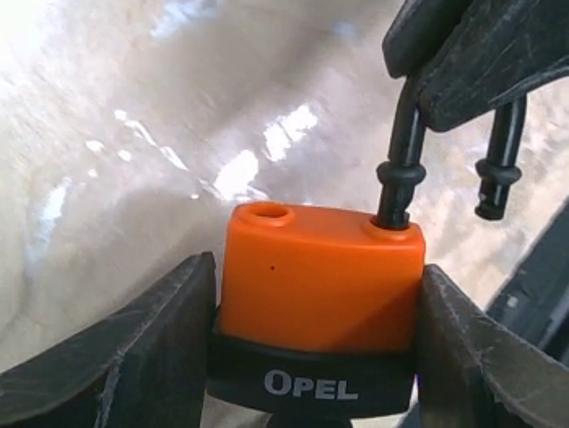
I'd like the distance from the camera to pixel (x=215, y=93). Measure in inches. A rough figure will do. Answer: About 7 inches from the camera.
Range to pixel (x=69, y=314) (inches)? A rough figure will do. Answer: It's 6 inches away.
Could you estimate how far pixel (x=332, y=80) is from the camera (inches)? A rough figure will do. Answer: Looks like 7 inches.
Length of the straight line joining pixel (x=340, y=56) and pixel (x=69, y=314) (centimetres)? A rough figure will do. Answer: About 10 centimetres.
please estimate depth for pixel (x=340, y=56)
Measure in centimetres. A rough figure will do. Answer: I'd estimate 19 centimetres.
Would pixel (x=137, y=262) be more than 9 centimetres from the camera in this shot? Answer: yes
